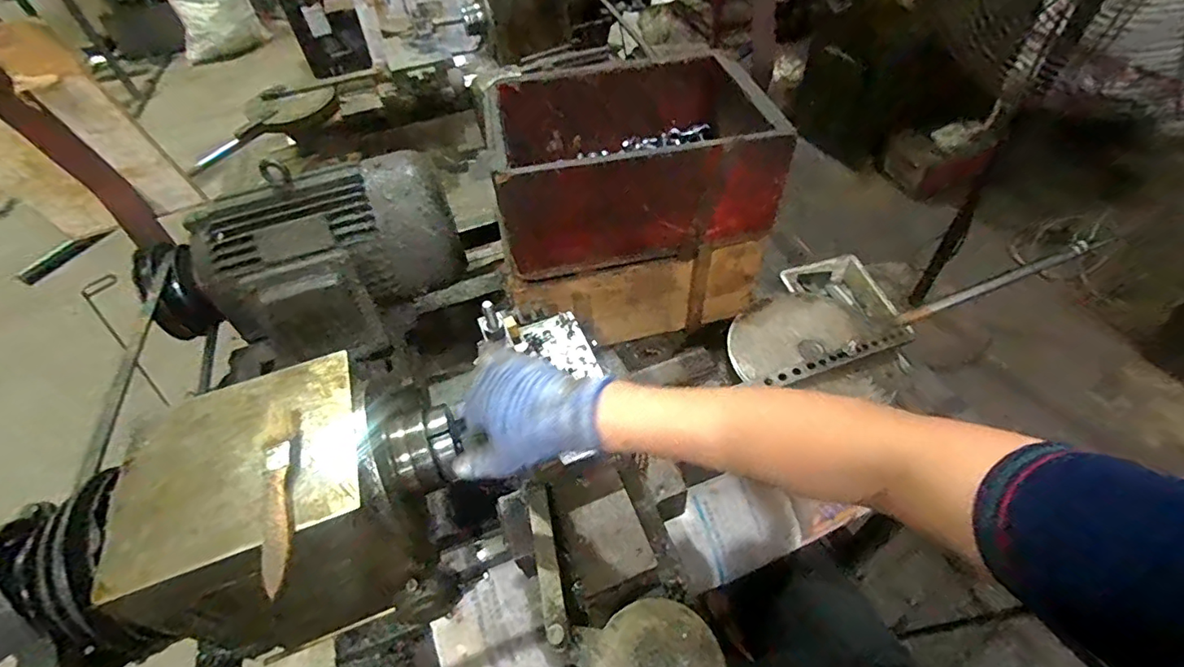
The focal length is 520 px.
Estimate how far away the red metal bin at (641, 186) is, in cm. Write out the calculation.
Edge pixels: (493, 187), (796, 137)
Actual size across the line of sight ~ 41.7 cm
Size in pixels = sqrt((796 - 493)**2 + (187 - 137)**2) = 307 px
Distance from the camera = focal length * actual size / size in pixels = 520 * 41.7 / 307 = 70.6 cm
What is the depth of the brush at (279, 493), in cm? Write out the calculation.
Edge pixels: (288, 412), (268, 597)
Actual size across the line of sight ~ 13.2 cm
Size in pixels = sqrt((288 - 268)**2 + (597 - 412)**2) = 186 px
Distance from the camera = focal length * actual size / size in pixels = 520 * 13.2 / 186 = 36.9 cm
